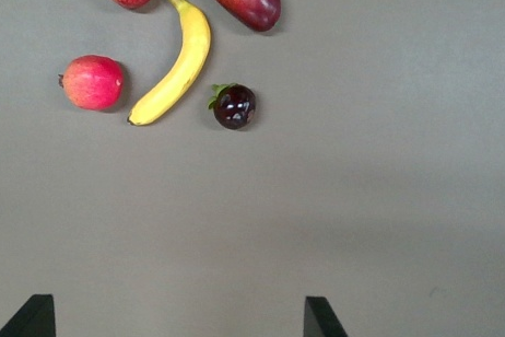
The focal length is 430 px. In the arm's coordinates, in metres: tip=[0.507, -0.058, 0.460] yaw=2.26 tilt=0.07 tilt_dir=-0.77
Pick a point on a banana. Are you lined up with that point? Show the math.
Banana: pixel (178, 79)
Where the gripper would land: (220, 169)
Gap right in the image ≈ -0.054 m
Gap up in the image ≈ 0.130 m
Image right, in the arm's axes = (cos(yaw), sin(yaw)) = (cos(2.26), sin(2.26)) = (-0.636, 0.772)
Image up, in the arm's axes = (-sin(yaw), cos(yaw)) = (-0.772, -0.636)
Move = gap right × image right + gap up × image up = -0.054 × (-0.636, 0.772) + 0.130 × (-0.772, -0.636) = (-0.066, -0.124) m
Goal = tip + move = (0.507, -0.058) + (-0.066, -0.124) = (0.441, -0.182) m
Length of the move = √((-0.066)² + (-0.124)²) = 0.140 m
Lined up (within 0.02 m)? 0.140 ≥ 0.02, so no
